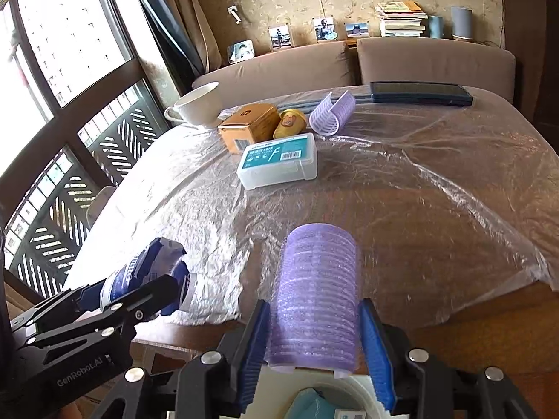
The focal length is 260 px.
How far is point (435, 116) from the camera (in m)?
0.30
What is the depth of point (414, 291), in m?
0.17
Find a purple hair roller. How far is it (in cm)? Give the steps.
Position in the image: (315, 294)
Edge pixels: (273, 293), (360, 303)
Span in the image = √((360 − 273)² + (303 − 293)²) = 88 px
Physical span ≈ 4.2 cm
Depth = focal length × physical span / span in the image = 260 × 4.2 / 88 = 12.4 cm
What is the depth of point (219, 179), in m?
0.30
